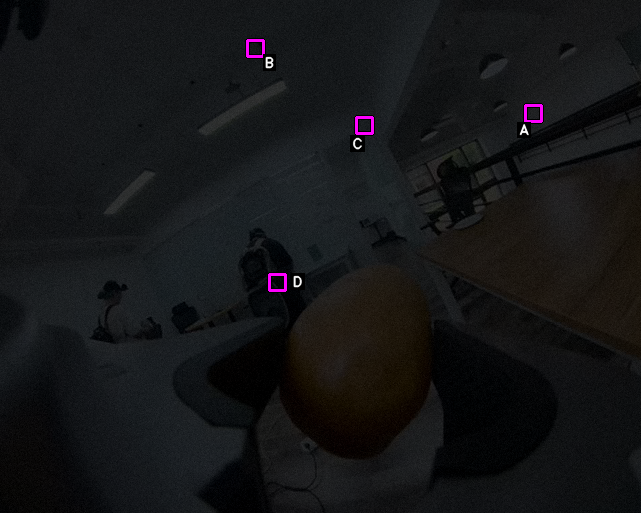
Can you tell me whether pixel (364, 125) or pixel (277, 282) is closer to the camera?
pixel (277, 282)

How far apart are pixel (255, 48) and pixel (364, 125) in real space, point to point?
~2.05 m

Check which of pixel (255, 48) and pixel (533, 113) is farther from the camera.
pixel (533, 113)

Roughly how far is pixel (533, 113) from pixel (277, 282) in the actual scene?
~7.51 m

